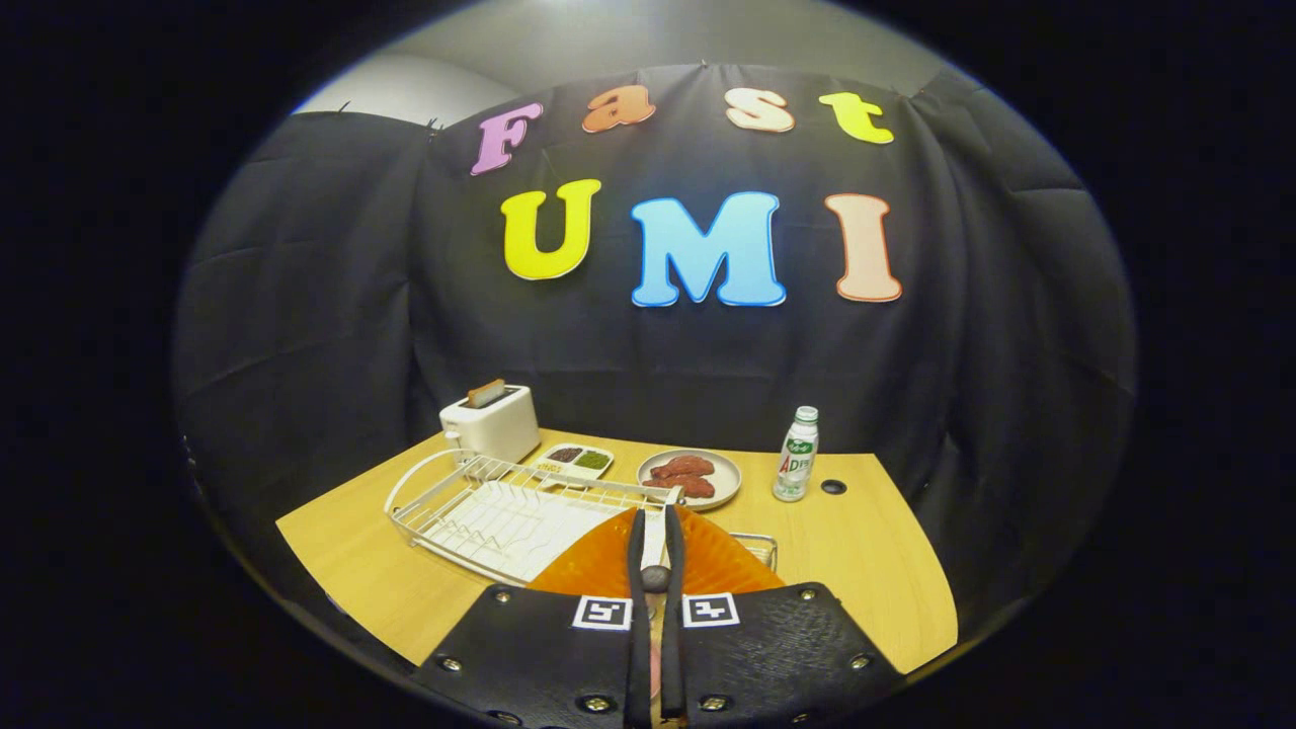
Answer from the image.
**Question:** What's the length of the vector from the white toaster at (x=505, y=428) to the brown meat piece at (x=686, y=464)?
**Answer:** ~389 mm

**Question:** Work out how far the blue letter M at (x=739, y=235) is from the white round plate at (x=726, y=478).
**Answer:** About 593 mm.

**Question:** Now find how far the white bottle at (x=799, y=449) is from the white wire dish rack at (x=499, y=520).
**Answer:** 518 mm or so.

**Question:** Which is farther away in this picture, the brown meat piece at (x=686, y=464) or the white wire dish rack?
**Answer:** The brown meat piece sits farther back.

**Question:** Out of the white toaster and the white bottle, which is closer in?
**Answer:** That's the white bottle.

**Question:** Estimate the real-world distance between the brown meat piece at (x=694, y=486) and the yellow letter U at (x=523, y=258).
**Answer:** It's about 756 mm.

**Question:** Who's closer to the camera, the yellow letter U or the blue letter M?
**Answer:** I'd say the blue letter M.

